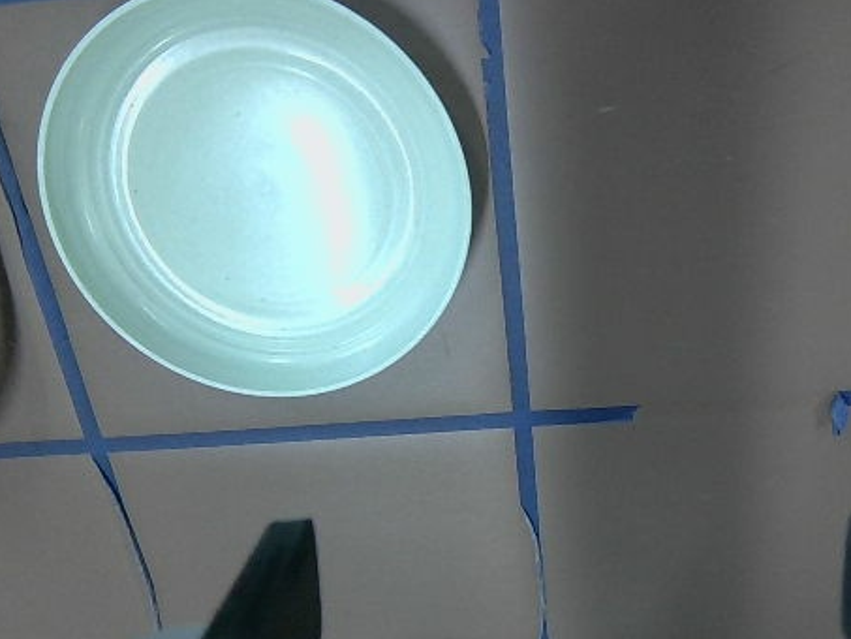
### check: width of the plate < 48 centimetres?
Yep

### From where this photo was taken, how far away is the plate?
41.1 centimetres

